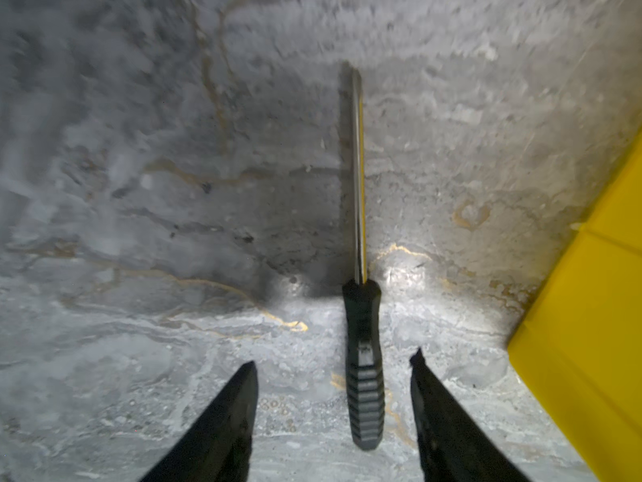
[request] What's the 3D distance the point at (298, 172) to the point at (300, 197)?
[reply] 0.9 cm
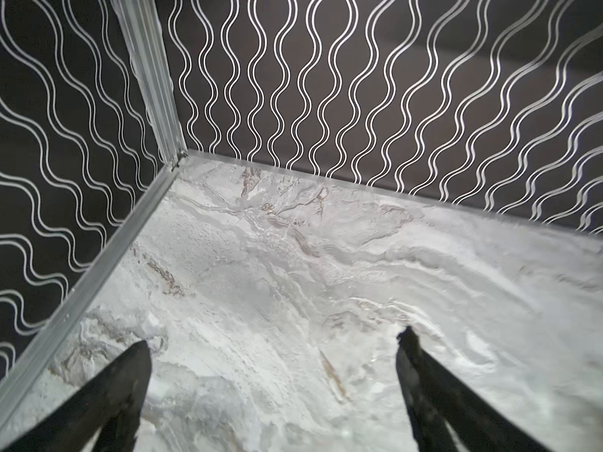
[request] What's the 3D distance the point at (270, 177) to the point at (34, 313)?
A. 8.9 cm
B. 37.5 cm
C. 18.3 cm
D. 77.2 cm
[reply] B
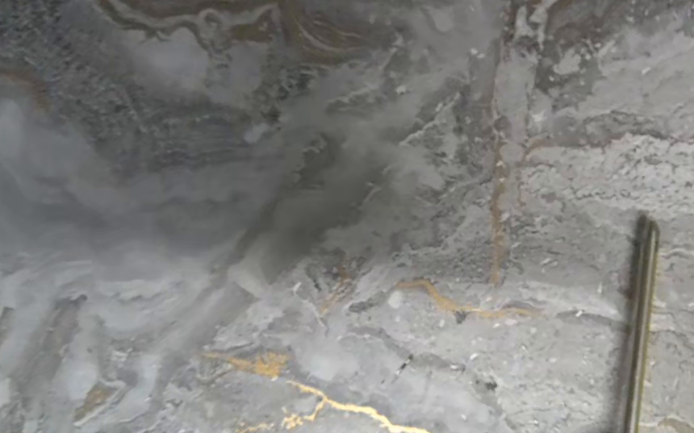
[request] What's the 3D distance the point at (535, 168) to the point at (574, 163)?
[reply] 1.3 cm
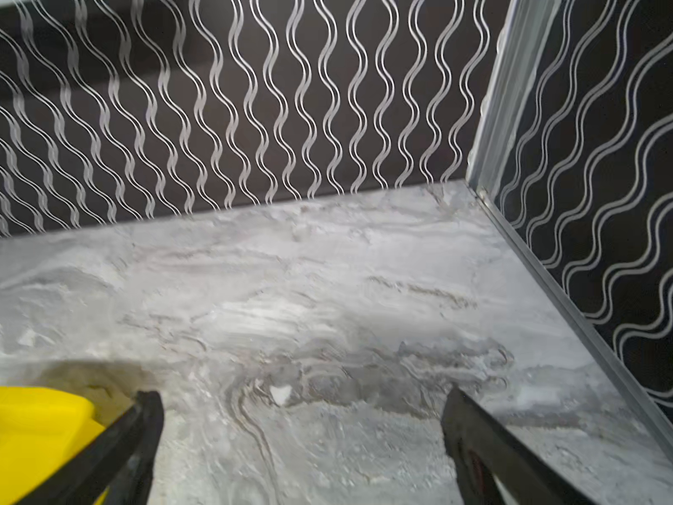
[request] What's the 3D distance the point at (494, 79) to the point at (605, 475)?
A. 11.0 cm
B. 22.1 cm
C. 44.7 cm
[reply] C
